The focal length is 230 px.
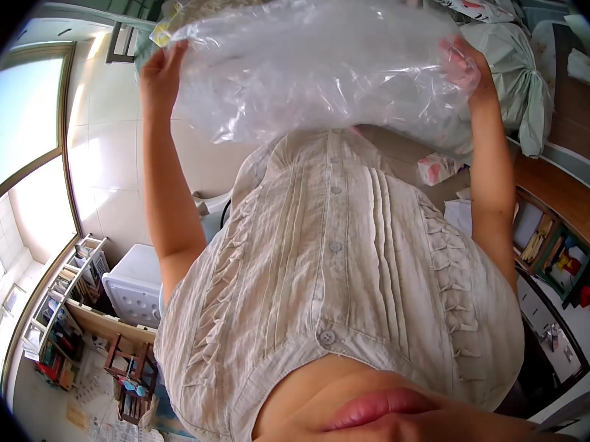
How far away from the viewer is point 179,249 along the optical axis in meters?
0.302

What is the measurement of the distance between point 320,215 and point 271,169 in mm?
159

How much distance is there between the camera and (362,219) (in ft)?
0.832

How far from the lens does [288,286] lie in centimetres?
20.1

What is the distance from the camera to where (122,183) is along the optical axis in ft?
6.760

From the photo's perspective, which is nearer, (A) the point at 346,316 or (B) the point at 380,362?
(B) the point at 380,362

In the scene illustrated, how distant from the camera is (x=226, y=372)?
0.515 feet

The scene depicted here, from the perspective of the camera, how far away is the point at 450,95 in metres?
0.220

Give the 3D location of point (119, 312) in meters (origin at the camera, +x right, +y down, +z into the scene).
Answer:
(-1.351, 0.670, 1.227)

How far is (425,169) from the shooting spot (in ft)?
4.247

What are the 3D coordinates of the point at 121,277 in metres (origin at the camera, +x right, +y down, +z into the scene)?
(-1.149, 0.356, 1.131)

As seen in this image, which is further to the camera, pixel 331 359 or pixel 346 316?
pixel 346 316

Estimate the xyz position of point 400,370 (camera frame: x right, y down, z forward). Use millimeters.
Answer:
(79, 114, 131)

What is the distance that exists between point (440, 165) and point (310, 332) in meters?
1.549

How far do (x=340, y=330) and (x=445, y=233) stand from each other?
0.157 m

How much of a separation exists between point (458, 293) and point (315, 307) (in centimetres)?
14.5

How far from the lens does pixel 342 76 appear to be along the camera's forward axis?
0.967 ft

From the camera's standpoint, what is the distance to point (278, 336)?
166mm

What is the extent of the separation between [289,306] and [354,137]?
355mm

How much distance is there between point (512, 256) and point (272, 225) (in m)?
0.334
